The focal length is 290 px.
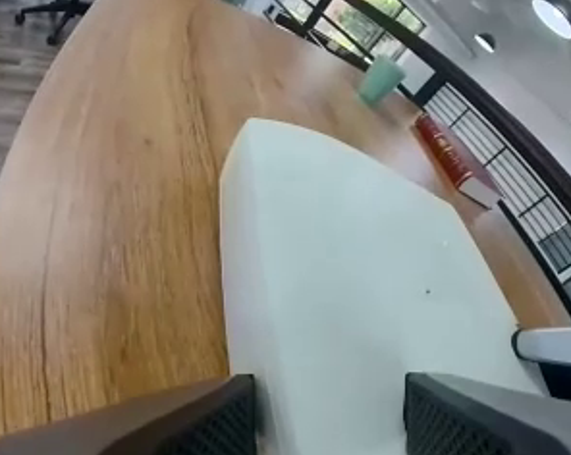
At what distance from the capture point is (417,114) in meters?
0.85

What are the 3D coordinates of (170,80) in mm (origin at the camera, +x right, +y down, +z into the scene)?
(-125, -155, 290)

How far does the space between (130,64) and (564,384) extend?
1.767 feet

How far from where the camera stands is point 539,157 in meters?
0.72

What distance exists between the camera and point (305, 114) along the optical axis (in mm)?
398

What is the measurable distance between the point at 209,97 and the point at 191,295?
0.23 m

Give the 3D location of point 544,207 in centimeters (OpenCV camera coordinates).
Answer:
(521.5, -46.4, 446.5)

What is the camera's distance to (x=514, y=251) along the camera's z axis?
55.6cm

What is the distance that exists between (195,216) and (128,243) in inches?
1.98

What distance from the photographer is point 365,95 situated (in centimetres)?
59.2

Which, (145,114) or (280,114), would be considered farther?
(280,114)

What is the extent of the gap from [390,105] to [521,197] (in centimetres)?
654.6

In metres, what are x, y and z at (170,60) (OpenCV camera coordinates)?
(-0.140, -0.194, 0.315)

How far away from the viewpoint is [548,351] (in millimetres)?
173

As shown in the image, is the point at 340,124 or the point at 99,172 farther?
the point at 340,124

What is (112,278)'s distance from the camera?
0.15m

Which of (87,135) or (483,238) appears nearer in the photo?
(87,135)

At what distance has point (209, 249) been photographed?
0.19 metres

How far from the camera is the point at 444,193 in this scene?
1.657 ft

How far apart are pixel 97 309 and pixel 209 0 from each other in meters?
0.67

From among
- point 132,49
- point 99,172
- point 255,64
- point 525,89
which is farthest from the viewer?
point 525,89

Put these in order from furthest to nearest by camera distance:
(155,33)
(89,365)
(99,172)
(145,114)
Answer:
(155,33) > (145,114) > (99,172) > (89,365)

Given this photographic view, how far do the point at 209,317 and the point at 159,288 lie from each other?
32mm
